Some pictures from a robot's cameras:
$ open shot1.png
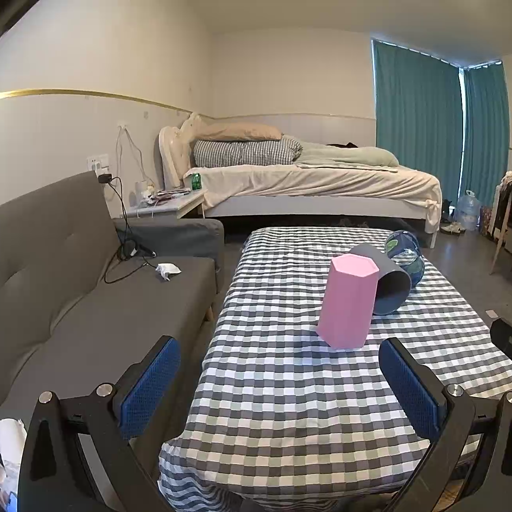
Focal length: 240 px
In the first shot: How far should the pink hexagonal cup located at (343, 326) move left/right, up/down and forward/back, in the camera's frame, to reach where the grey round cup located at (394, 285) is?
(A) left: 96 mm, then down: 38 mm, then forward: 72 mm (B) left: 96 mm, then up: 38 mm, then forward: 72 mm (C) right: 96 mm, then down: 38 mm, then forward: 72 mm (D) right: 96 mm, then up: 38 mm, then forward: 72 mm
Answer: (D)
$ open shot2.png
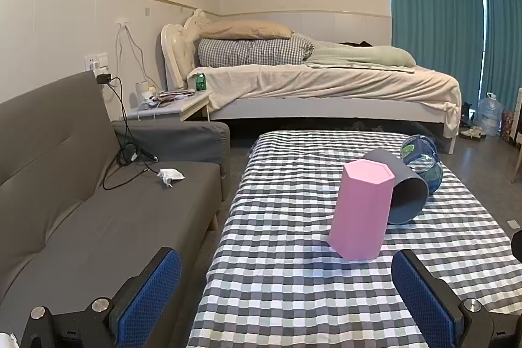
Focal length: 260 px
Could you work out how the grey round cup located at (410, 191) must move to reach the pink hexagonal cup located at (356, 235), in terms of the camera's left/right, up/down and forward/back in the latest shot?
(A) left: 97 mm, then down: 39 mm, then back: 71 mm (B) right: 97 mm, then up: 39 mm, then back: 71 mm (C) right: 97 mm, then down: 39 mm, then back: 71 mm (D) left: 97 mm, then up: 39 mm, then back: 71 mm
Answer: (A)
